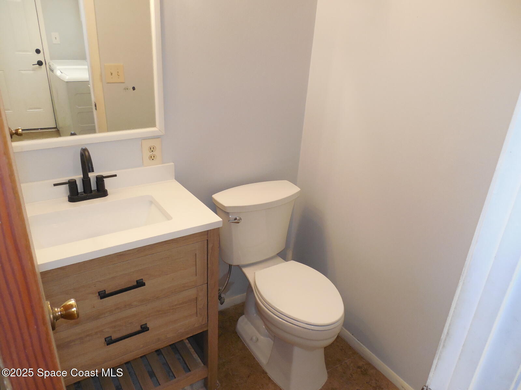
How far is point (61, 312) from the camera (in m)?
0.779
